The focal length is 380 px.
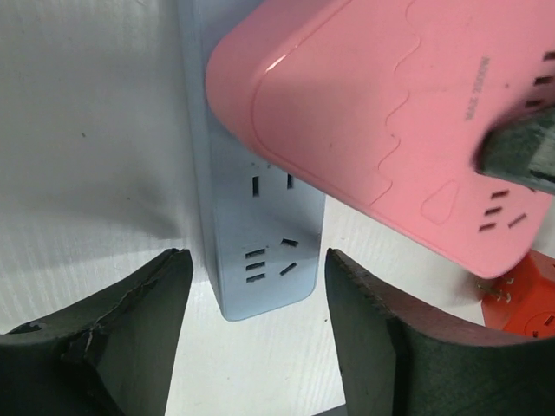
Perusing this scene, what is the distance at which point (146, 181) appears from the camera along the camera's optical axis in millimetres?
144

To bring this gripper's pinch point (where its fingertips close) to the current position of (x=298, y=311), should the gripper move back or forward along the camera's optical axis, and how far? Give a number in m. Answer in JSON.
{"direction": "forward", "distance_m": 0.078}

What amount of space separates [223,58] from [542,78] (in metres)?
0.089

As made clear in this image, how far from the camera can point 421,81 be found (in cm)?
10.1

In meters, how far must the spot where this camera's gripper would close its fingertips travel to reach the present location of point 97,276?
0.065

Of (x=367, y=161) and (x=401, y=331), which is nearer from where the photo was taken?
(x=401, y=331)

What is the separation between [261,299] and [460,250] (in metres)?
0.077

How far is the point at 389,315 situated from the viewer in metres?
0.088

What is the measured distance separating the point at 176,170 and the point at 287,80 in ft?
0.234

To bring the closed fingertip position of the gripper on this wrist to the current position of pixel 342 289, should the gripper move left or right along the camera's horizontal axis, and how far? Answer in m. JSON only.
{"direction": "right", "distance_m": 0.030}

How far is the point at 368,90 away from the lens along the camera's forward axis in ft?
0.317

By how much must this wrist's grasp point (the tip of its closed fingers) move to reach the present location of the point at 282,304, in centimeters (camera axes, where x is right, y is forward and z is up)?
(1.2, 1.9, -2.5)

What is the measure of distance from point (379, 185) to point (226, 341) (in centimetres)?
14.1

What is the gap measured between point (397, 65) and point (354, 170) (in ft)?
0.090

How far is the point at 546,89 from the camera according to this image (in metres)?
0.115

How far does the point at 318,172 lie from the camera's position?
0.104 metres

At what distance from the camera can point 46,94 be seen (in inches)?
4.56

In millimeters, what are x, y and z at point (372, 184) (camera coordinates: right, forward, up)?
(26, 112, 7)

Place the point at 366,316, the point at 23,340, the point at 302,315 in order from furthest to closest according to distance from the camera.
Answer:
the point at 302,315
the point at 366,316
the point at 23,340

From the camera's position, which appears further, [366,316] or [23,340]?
[366,316]

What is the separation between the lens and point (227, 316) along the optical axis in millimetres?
159

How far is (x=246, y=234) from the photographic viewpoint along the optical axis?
0.139 metres

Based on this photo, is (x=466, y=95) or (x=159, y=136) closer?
(x=466, y=95)

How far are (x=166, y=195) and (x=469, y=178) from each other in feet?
0.345

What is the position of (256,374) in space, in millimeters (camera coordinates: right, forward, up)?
(-14, 244, -102)

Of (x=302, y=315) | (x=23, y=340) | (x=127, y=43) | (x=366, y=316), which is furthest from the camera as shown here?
(x=302, y=315)

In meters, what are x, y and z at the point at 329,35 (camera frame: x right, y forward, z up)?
(0.011, 0.087, 0.038)
